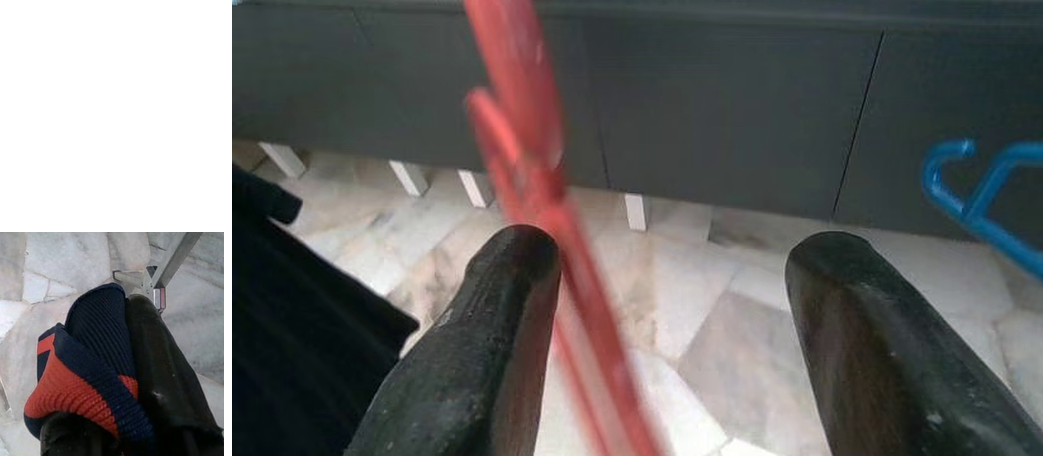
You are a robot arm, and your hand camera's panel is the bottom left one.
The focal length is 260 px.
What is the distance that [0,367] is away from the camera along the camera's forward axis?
0.713 m

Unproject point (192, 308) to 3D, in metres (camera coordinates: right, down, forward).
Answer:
(0.249, -0.111, 0.797)

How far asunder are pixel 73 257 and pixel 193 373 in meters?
0.819

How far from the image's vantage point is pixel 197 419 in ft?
0.255

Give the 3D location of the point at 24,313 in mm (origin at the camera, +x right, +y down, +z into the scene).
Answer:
(-261, -92, 765)

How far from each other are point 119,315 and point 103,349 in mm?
13

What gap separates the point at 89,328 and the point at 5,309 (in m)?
0.774

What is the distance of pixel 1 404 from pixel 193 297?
64.3 cm

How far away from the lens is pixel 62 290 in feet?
2.596

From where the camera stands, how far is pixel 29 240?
841mm

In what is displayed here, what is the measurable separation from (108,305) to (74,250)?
0.828m

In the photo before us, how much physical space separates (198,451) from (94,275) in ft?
2.567

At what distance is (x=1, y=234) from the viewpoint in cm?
84.4

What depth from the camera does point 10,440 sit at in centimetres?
65.6

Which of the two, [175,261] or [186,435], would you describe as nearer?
[186,435]

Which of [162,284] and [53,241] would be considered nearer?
[162,284]

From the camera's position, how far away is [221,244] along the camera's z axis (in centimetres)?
86.4

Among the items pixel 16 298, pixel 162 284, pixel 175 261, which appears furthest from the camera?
pixel 16 298

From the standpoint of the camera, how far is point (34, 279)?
0.800 m

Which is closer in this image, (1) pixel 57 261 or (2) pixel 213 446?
(2) pixel 213 446

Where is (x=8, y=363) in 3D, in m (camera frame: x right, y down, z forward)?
(-0.288, 0.055, 0.717)

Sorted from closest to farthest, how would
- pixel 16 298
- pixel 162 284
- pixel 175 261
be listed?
pixel 175 261 → pixel 162 284 → pixel 16 298

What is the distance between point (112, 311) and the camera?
0.071m
